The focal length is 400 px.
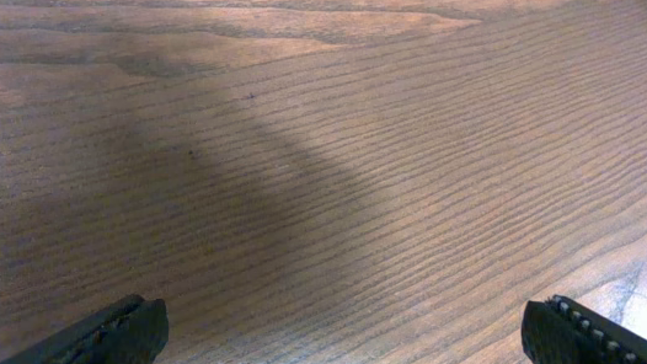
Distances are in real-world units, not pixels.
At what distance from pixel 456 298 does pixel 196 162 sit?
0.437ft

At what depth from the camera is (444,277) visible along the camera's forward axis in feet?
0.618

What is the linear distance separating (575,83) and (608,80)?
0.125ft

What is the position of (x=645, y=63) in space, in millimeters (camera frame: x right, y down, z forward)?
(259, -96, 302)

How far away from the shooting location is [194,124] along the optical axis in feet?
0.565

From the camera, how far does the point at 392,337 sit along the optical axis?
0.172 meters

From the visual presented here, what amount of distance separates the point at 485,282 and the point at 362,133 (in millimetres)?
96

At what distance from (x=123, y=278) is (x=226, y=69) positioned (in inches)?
3.83

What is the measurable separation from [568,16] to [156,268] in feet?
1.051

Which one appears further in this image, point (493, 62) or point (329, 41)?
point (493, 62)

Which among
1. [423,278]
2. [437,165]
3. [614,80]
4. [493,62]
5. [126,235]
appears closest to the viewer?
[126,235]

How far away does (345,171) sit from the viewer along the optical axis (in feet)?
0.618

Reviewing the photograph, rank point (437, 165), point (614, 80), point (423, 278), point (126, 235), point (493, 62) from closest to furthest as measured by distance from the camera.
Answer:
1. point (126, 235)
2. point (423, 278)
3. point (437, 165)
4. point (493, 62)
5. point (614, 80)

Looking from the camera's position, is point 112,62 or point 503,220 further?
point 503,220

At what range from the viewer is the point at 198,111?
17.4 cm

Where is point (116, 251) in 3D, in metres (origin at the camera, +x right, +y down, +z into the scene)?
(-0.075, 0.025, 0.149)

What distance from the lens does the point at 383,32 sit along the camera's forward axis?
22.1cm

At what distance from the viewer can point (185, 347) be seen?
0.147 metres

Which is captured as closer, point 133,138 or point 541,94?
point 133,138

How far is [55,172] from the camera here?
151 mm

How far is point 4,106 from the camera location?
15.2cm

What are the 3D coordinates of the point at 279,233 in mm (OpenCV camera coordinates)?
(-18, 21, 170)

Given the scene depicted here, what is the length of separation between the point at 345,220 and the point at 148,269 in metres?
0.081
